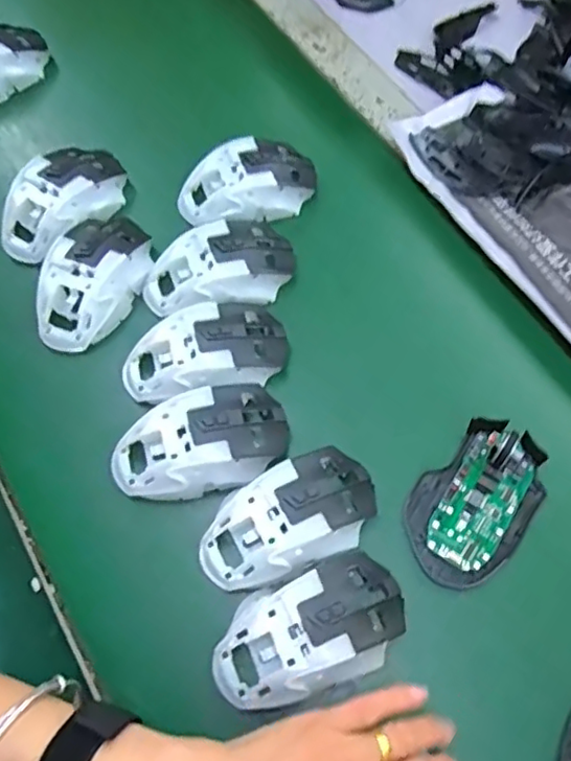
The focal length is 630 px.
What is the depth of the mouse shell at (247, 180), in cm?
52.8
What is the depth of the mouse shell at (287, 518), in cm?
40.3
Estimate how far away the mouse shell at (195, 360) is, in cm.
45.4
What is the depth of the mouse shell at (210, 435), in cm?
42.4
